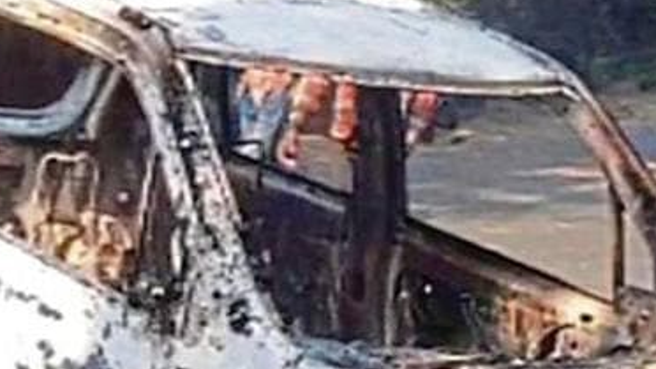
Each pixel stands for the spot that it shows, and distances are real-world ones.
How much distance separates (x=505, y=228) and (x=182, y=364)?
9.68 meters

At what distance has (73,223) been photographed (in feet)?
21.1

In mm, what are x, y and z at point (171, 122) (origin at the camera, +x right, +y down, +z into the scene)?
(-352, -139, 5695)

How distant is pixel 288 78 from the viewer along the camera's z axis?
6.23 meters

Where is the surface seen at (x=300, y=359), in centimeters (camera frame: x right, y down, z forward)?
(-6, 37, 530)

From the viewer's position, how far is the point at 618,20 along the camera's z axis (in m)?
29.8

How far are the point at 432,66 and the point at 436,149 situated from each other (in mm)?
12503

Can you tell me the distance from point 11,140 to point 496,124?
12316mm

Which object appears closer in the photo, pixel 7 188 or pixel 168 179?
pixel 168 179

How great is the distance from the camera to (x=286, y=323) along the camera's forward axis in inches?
216

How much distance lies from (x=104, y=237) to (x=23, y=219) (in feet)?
1.32

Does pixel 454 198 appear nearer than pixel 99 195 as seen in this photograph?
No

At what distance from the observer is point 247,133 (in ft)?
24.4

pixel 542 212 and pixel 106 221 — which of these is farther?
pixel 542 212

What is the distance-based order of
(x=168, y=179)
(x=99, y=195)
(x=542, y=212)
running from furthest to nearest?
(x=542, y=212), (x=99, y=195), (x=168, y=179)

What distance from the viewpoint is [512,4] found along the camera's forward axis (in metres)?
28.8

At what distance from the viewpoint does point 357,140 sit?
682cm

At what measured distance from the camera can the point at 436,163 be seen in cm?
1826

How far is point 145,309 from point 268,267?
67 centimetres

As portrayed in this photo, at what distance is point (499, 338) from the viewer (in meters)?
6.80

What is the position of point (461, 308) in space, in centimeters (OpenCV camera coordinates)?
(37, 34, 694)

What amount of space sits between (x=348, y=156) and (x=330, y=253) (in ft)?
0.99

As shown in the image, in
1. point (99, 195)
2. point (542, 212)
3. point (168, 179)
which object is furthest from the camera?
point (542, 212)
